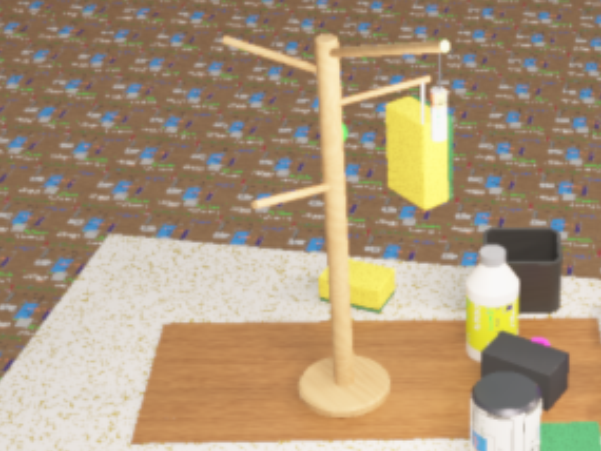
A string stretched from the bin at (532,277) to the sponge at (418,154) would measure 0.30 meters.
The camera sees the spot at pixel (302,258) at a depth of 1.91 meters.
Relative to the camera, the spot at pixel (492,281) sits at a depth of 1.63 meters.
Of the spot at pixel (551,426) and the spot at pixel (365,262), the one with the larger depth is the spot at pixel (365,262).
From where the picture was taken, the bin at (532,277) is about 1.73 meters away.
